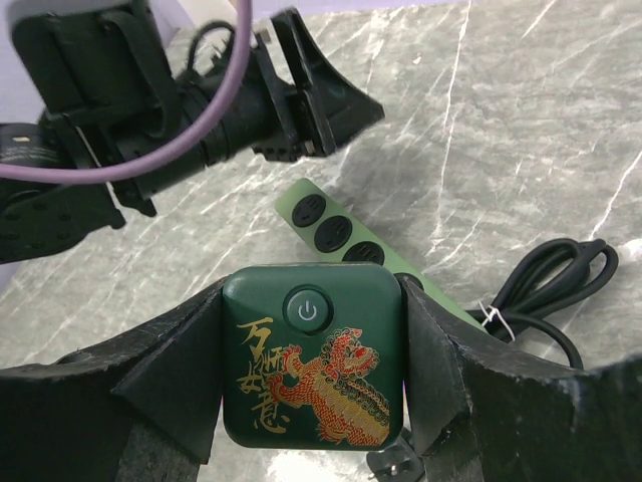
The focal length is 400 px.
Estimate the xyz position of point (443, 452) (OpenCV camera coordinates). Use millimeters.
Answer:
(25, 47, 85)

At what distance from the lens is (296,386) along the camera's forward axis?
0.116 metres

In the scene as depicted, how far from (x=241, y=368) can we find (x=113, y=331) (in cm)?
41.3

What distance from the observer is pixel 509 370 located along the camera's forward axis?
0.212 ft

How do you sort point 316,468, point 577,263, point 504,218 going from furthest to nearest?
point 504,218
point 316,468
point 577,263

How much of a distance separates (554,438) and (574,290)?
25.8 centimetres

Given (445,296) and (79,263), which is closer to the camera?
(445,296)

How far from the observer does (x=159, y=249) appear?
19.14 inches

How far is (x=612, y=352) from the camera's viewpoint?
10.21 inches

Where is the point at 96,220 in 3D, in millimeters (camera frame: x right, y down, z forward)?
(-138, -11, 234)

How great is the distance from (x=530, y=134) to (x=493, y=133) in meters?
0.032

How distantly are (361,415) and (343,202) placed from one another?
11.91 inches

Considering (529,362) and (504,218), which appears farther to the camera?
(504,218)

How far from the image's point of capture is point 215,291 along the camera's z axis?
0.126 meters

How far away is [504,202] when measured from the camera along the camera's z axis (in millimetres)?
334

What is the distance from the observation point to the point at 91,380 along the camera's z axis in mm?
60

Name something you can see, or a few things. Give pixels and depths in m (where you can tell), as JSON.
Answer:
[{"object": "dark green square plug", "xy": [313, 356], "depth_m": 0.116}, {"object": "light green power strip", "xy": [346, 241], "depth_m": 0.325}, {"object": "coiled black cord", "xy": [550, 286]}]

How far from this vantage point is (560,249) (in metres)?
0.285
